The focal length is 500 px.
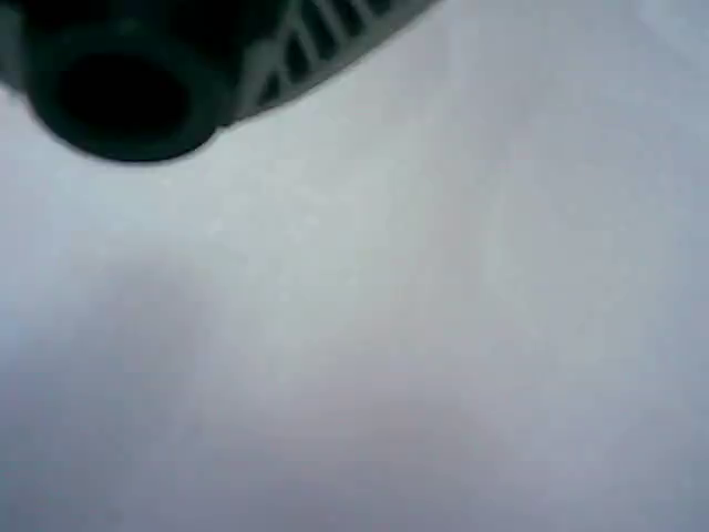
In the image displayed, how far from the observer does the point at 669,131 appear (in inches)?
6.30

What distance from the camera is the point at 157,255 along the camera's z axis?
18.5 cm

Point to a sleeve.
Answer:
(122, 94)

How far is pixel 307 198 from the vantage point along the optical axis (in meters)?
0.174

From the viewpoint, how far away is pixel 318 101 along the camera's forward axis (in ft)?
0.525

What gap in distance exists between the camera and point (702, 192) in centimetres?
16.7

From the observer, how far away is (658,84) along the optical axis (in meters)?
0.155

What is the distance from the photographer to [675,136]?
16.0 cm
